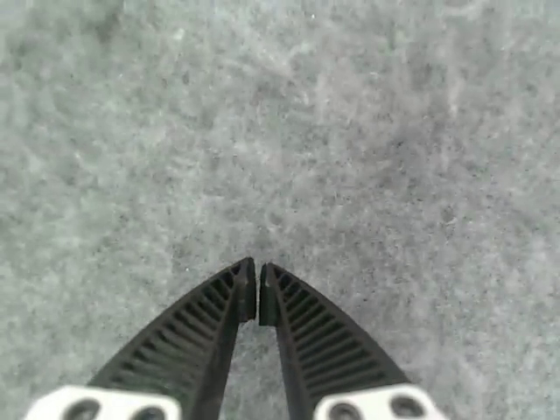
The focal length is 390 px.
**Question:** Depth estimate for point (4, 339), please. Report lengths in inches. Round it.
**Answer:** Approx. 5 inches

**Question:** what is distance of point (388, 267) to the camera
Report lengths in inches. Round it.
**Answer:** Approx. 6 inches

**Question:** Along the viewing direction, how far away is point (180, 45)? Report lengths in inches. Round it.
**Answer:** Approx. 5 inches

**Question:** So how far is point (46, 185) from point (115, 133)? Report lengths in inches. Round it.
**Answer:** Approx. 1 inch

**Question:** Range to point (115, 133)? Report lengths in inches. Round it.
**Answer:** Approx. 5 inches

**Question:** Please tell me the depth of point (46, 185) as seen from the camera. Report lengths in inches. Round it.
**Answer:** Approx. 5 inches

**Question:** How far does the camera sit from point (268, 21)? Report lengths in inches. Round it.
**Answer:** Approx. 5 inches

